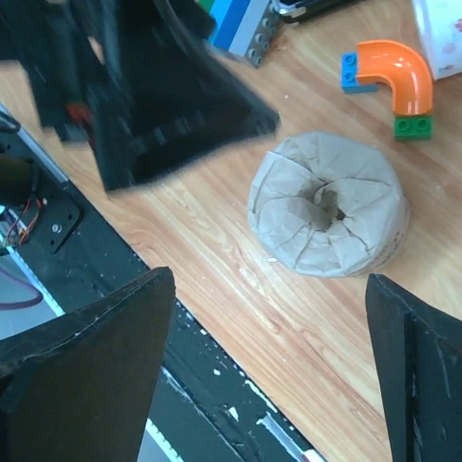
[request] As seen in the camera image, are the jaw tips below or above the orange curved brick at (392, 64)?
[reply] Below.
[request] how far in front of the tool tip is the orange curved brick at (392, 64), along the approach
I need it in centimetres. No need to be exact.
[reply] About 25 centimetres.
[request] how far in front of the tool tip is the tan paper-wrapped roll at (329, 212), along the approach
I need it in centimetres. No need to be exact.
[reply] About 12 centimetres.
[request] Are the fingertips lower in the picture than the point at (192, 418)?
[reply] No.
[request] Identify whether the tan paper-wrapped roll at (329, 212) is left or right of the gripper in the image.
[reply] Right.
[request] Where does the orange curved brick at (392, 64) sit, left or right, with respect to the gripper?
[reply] Right.
